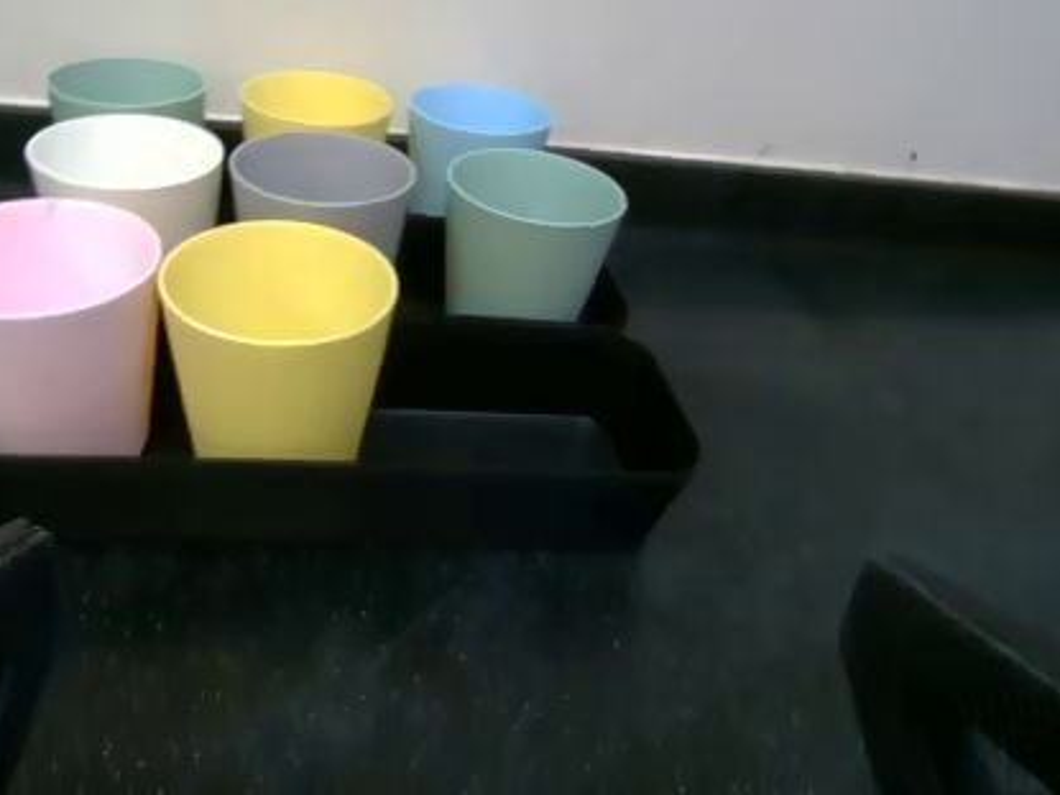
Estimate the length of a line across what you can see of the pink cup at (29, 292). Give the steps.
Actual size: about 9.1 cm
Opposite edges: (26, 454), (31, 201)
Apparent size = sqrt((31 - 26)^2 + (454 - 201)^2) = 253 px
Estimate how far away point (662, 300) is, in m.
0.506
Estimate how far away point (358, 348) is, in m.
0.260
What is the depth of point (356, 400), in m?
0.277
